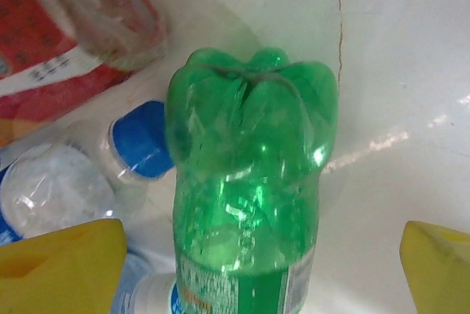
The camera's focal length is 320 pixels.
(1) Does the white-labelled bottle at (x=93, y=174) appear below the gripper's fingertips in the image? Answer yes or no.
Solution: no
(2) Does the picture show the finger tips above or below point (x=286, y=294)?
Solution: above
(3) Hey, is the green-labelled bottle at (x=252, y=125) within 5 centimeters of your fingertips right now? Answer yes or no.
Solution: yes
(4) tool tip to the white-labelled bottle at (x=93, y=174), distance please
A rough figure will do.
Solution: 8 centimeters
